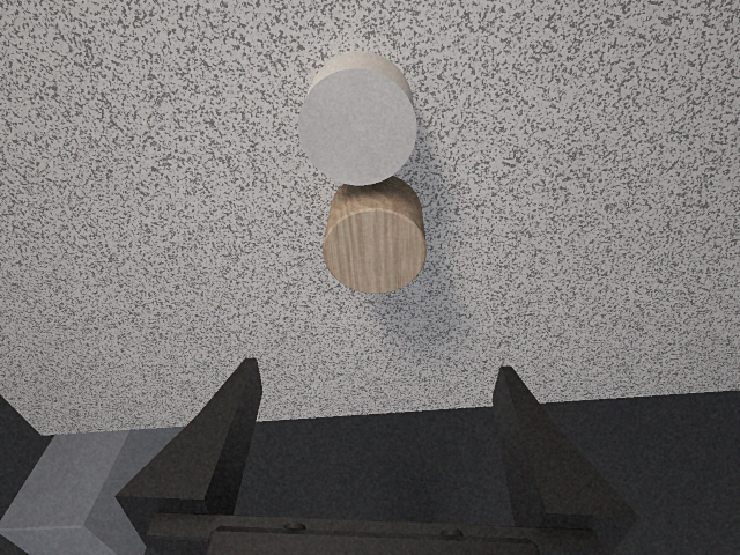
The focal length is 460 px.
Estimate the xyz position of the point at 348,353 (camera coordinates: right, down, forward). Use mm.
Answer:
(-12, 43, 263)

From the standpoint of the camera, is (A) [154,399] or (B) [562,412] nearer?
(A) [154,399]

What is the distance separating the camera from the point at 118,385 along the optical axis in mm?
286

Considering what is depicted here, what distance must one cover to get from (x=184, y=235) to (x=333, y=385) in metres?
0.12

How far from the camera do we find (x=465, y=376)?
0.27 metres

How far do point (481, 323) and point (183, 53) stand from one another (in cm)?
18.3

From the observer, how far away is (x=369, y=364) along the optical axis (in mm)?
268

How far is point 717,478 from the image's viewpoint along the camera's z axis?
77.09 inches

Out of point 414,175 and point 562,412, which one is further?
point 562,412

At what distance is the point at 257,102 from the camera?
0.581 ft

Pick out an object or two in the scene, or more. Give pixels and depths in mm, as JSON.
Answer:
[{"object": "cylinder", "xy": [375, 236], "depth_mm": 176}]

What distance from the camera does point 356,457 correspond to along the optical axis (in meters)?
1.93

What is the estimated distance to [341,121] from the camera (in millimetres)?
156

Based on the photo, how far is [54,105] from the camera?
7.08 inches

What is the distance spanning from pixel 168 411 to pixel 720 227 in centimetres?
32.3

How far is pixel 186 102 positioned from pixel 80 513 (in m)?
1.15

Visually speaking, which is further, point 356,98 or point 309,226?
point 309,226

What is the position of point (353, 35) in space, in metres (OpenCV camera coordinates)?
(-0.006, -0.085, 0.162)
